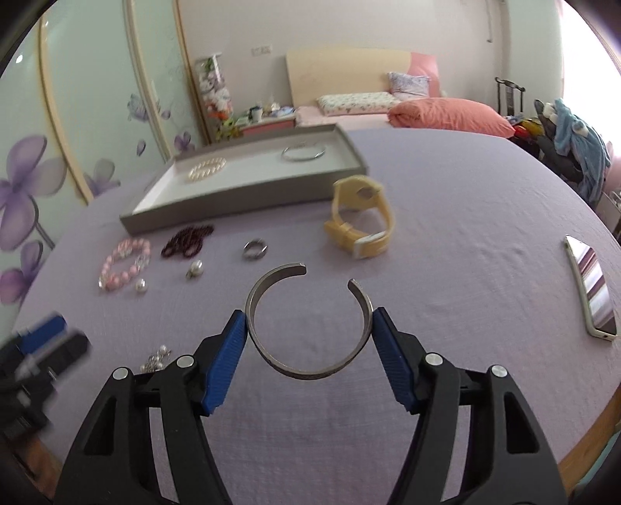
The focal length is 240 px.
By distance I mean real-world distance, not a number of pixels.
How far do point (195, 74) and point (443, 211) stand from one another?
2356 millimetres

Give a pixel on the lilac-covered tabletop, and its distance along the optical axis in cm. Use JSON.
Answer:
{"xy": [446, 241], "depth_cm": 19.7}

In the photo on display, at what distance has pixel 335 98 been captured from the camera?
66.09 inches

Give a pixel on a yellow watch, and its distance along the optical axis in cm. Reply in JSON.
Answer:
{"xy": [358, 217], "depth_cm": 23.5}

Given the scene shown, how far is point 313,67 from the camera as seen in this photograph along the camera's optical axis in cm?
165.3

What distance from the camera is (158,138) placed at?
120.9cm

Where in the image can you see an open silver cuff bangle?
(308,330)

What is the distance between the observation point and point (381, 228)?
21.9 centimetres

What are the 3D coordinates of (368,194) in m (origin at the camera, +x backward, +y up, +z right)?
(-0.218, 0.055, 0.057)

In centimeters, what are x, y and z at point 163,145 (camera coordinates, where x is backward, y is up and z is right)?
(-125.9, 71.0, -96.5)

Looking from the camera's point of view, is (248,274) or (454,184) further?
(454,184)

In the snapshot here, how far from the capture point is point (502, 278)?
0.157m

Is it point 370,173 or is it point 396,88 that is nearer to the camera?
point 370,173

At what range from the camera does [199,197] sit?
24.1 cm

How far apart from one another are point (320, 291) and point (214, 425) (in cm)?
12.2

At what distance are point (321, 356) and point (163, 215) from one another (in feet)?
0.800

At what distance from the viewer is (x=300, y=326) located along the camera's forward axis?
15.9cm

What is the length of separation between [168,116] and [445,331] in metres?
1.891

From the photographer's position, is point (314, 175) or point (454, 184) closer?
point (314, 175)

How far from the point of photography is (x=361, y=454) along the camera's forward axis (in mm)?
94
